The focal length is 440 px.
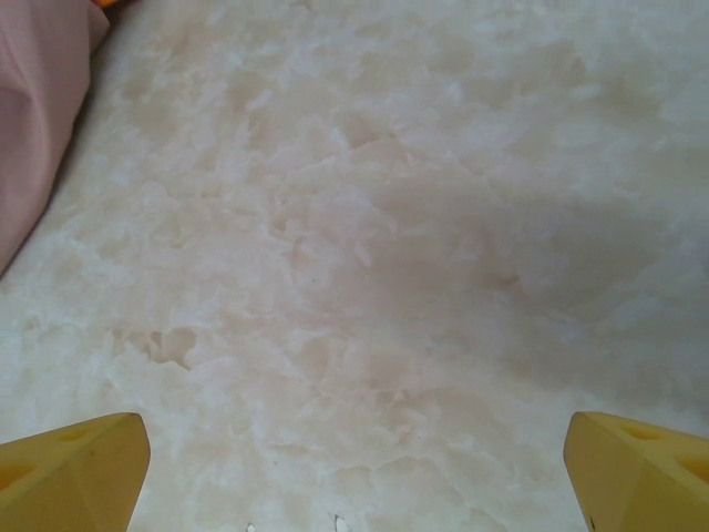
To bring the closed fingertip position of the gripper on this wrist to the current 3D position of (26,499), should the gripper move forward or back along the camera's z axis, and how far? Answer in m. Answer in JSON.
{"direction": "back", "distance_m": 0.033}

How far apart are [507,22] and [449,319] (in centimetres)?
21.6

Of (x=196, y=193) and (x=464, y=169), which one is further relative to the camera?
(x=196, y=193)

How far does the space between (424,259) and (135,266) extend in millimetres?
222

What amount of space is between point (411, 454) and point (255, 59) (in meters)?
0.337

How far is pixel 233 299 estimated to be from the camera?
0.291 meters

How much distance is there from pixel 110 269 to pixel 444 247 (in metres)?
0.259

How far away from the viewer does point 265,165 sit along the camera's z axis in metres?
0.326

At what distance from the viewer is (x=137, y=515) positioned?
10.11 inches

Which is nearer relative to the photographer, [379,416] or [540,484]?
[540,484]

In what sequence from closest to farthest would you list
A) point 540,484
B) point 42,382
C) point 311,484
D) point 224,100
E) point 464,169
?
point 540,484, point 311,484, point 464,169, point 42,382, point 224,100

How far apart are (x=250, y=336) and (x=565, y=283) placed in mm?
186

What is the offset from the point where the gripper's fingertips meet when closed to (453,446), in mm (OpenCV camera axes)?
(49, 52, 122)

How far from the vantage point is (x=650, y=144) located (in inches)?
9.35

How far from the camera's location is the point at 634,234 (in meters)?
0.224

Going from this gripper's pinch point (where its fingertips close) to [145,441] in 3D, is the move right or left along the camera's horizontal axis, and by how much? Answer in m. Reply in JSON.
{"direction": "left", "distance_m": 0.046}

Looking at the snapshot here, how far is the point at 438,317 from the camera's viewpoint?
0.793ft

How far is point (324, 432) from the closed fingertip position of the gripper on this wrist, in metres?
0.156

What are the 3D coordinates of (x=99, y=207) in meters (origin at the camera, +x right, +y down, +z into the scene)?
(-0.220, -0.054, 0.372)

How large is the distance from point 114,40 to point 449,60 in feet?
1.238

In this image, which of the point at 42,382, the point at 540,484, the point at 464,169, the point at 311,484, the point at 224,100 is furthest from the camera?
the point at 224,100

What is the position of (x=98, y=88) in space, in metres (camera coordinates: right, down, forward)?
(-0.263, -0.187, 0.442)

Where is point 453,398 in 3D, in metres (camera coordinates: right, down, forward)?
(0.051, 0.066, 0.224)

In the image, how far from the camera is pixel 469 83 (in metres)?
0.292

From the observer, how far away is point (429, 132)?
0.946 feet

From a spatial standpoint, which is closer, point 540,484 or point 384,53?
point 540,484

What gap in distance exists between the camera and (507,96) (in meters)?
0.278
